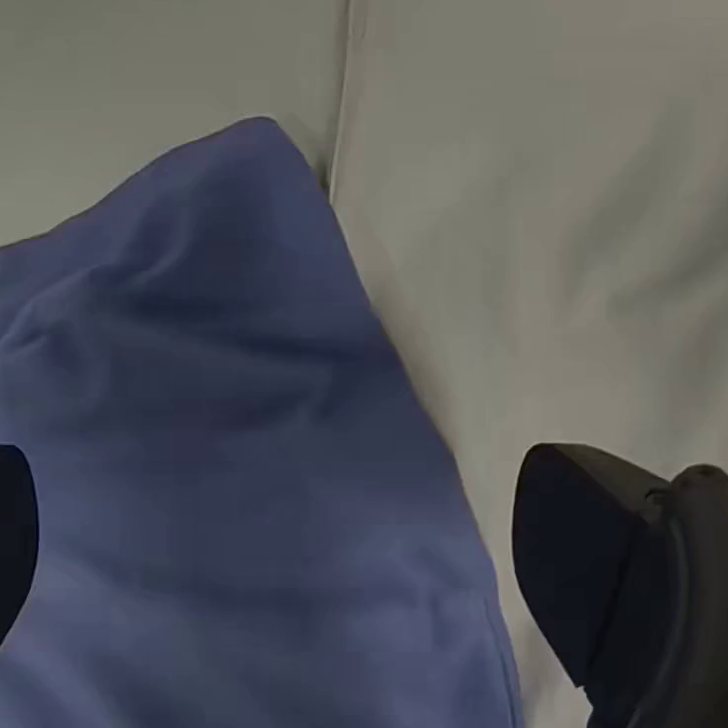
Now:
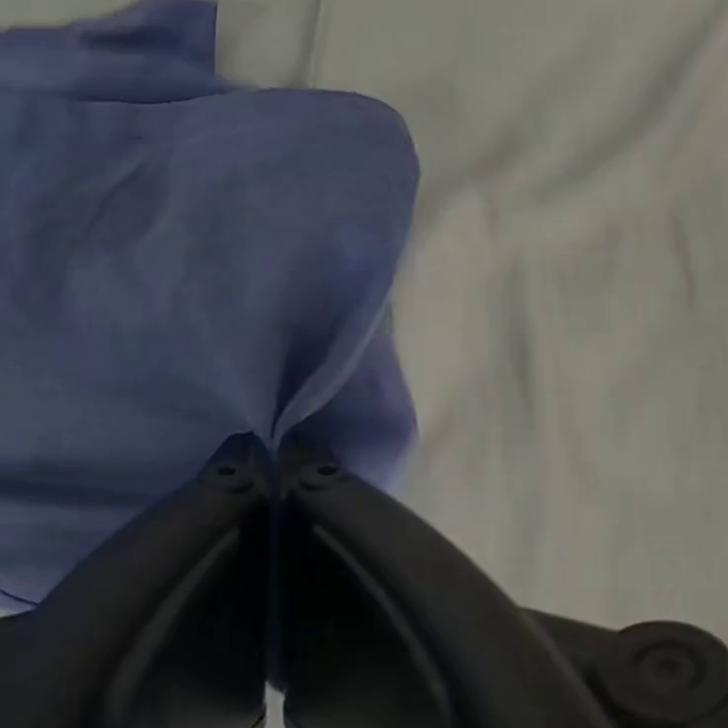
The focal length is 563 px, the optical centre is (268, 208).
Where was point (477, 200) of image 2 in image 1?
[543, 362]
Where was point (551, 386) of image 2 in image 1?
hidden
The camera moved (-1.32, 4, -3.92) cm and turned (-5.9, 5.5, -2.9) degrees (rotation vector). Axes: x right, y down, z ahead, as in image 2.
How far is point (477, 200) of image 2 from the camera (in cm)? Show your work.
Match in image 1: (543, 362)
Lens distortion: too large to triangulate
Depth ≈ 21.9 cm
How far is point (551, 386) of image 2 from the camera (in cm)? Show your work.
Match in image 1: hidden, so can't triangulate
Depth ≈ 18.0 cm
